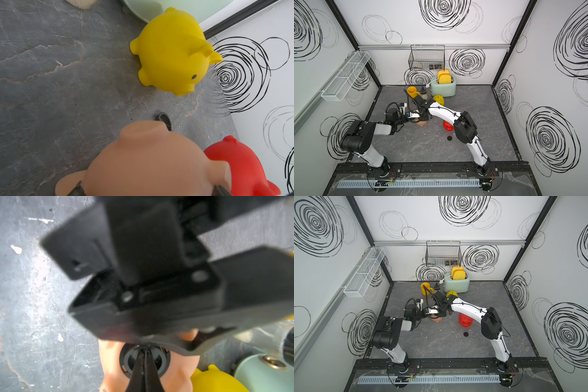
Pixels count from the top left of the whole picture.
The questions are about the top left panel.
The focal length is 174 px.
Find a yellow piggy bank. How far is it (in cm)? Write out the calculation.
Location: (169, 54)
Opposite edges: (139, 79), (203, 33)
Apparent size = sqrt((203 - 139)^2 + (79 - 33)^2) = 79 px
True size ≈ 10.9 cm
Depth = focal length * true size / apparent size = 174 * 10.9 / 79 = 24.0 cm
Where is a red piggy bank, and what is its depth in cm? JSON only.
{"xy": [241, 170], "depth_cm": 25.9}
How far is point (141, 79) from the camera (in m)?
0.268
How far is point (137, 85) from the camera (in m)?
0.259
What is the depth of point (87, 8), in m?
0.227
